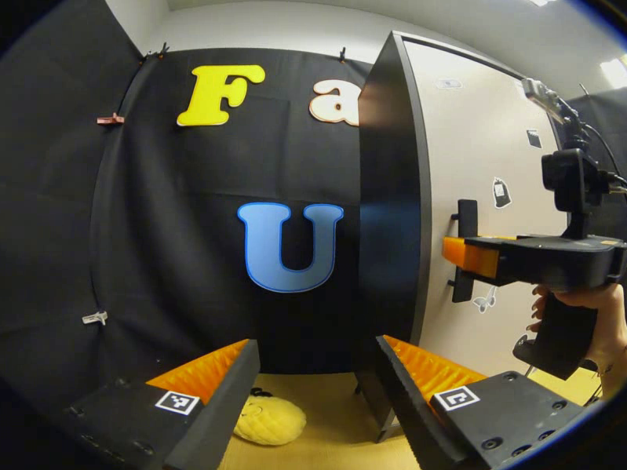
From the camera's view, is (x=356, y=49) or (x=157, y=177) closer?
(x=157, y=177)

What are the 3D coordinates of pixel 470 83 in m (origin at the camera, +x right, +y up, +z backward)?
(0.272, 0.290, -0.292)

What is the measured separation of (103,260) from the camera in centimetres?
59.6

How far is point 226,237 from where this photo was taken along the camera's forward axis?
0.70m

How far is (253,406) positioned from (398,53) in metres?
0.84

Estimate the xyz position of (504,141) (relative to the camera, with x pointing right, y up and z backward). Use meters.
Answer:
(0.310, 0.166, -0.293)

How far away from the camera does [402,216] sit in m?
0.35

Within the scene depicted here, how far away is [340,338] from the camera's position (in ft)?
2.50

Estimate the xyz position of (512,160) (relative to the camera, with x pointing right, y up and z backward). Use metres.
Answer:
(0.322, 0.130, -0.293)

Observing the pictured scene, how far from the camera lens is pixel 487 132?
0.29 metres

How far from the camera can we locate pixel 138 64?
591 millimetres

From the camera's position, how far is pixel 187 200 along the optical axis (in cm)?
66.7

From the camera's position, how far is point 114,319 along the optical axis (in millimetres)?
604

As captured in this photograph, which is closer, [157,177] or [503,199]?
[503,199]

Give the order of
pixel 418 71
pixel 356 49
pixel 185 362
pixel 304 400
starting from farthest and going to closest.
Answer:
pixel 356 49, pixel 185 362, pixel 304 400, pixel 418 71

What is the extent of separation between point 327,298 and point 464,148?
2.014 feet

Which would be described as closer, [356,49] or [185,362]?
[185,362]

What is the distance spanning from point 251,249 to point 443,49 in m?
0.74

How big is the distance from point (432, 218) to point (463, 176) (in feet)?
0.29

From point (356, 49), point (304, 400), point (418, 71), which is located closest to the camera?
point (418, 71)

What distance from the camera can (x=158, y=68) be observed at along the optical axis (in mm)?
619

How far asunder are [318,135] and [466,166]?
568mm

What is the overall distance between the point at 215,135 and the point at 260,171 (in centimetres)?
20.2
